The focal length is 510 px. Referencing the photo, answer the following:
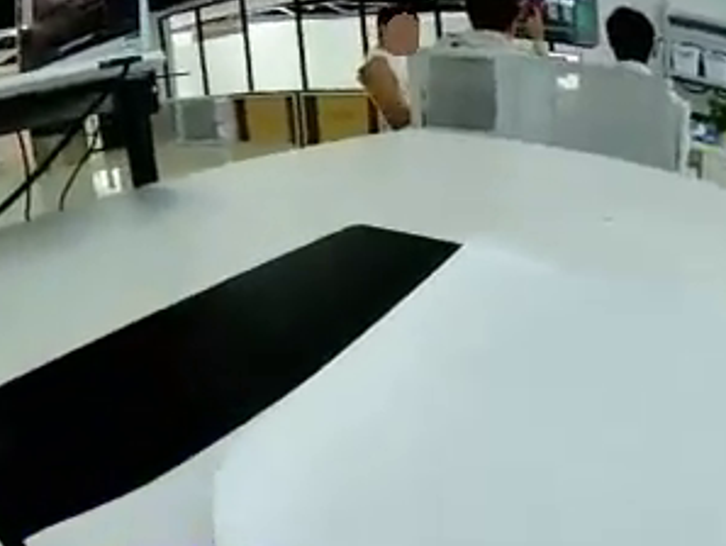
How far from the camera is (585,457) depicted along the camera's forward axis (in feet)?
0.502

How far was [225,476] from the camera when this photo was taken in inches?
5.63

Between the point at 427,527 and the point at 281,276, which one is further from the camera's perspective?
the point at 281,276

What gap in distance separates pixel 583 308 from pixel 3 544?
11.10 inches

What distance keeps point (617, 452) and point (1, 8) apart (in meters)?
6.251

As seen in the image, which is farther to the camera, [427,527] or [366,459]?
[366,459]

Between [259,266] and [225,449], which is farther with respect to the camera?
[259,266]

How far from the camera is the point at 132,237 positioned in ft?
1.274

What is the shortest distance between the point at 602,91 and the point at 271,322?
3.744ft

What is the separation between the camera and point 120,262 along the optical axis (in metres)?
0.334

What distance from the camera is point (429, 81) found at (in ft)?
5.646

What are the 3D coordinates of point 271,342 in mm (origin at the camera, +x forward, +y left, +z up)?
(227, 41, -31)

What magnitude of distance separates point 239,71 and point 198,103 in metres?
0.629

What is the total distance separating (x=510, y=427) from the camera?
0.557ft

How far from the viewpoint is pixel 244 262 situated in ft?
1.072

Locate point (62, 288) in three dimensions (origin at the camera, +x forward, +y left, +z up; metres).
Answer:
(0.286, 0.190, -0.007)

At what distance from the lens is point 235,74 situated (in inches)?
222.94
